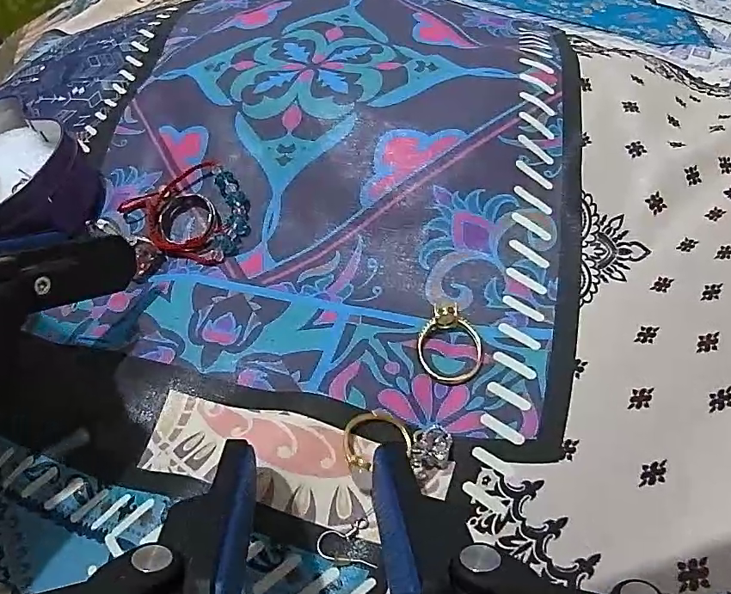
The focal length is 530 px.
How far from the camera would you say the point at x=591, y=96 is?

7.0in

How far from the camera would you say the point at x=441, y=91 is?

7.4in

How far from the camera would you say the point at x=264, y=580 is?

4.6in

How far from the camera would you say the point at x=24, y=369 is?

6.2in

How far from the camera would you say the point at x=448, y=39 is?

8.5in

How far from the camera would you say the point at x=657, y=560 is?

3.1in

